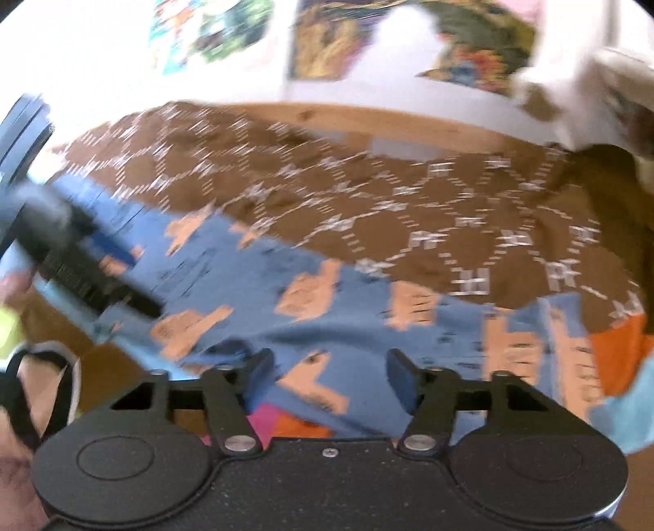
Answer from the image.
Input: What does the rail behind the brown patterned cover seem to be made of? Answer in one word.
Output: Wood
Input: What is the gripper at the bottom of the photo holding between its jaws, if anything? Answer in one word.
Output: Nothing
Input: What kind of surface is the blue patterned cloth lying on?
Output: A brown patterned bedspread
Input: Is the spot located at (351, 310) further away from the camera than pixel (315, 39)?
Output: no
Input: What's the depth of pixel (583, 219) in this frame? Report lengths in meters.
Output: 0.238 metres
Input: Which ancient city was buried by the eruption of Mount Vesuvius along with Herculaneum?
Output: Pompeii
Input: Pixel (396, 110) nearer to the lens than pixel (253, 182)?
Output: no
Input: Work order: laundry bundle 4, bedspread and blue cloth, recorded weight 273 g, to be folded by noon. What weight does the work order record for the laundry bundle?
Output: The work order records a weight of 273 g.
